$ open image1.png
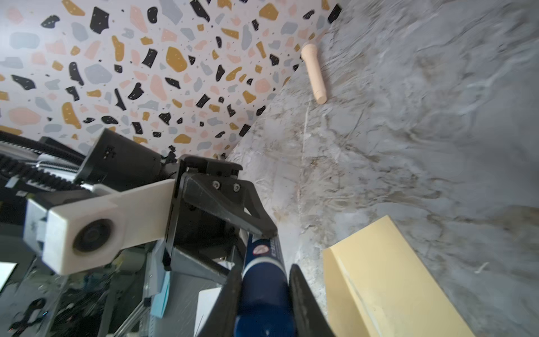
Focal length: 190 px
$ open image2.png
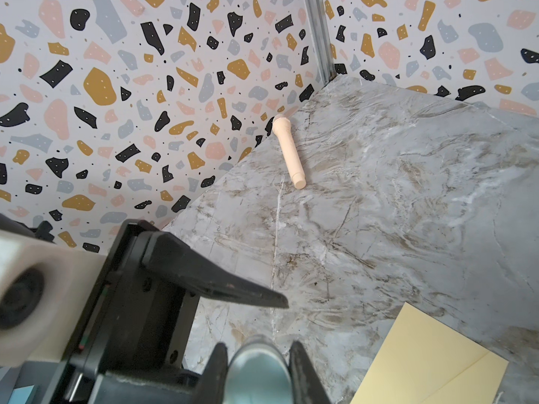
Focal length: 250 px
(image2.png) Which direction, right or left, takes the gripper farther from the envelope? left
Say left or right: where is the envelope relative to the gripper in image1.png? right
